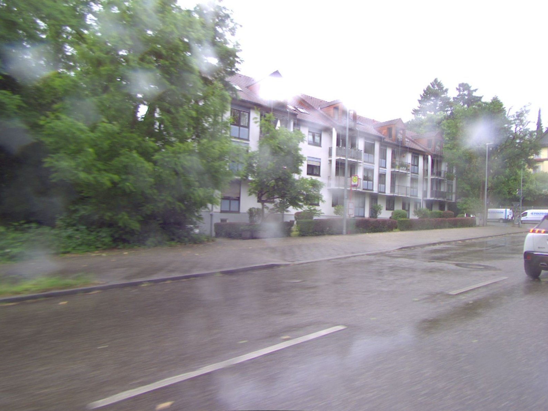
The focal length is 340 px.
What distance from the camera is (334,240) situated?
47.5 feet

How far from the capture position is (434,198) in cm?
4695

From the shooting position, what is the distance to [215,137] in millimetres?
13279

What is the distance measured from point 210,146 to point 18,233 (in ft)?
20.4

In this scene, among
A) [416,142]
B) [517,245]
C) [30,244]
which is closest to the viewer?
[517,245]

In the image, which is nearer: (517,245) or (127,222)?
(517,245)

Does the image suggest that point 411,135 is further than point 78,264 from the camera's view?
Yes

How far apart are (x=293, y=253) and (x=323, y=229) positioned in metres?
8.60

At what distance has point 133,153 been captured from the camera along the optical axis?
10223mm

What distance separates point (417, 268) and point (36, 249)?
10.3 metres

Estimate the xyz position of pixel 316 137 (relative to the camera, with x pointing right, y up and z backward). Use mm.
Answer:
(3995, 6200, -32117)

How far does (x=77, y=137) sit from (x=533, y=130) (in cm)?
4282

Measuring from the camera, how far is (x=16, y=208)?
12.6 m

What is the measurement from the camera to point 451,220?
31.8m

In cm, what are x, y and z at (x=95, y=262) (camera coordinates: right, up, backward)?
(-405, -124, -759)

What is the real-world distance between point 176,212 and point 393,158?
101 feet

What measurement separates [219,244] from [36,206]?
7.68 m

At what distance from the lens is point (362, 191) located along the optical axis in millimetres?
36142

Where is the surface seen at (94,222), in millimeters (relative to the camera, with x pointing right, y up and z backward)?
(-6231, -560, -11562)

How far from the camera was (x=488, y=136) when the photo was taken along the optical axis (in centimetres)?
4058

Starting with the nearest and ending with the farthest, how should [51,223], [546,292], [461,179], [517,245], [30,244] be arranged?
[546,292] < [517,245] < [30,244] < [51,223] < [461,179]

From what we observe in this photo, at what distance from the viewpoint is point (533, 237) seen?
7545 millimetres

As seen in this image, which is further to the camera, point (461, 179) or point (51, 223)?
point (461, 179)
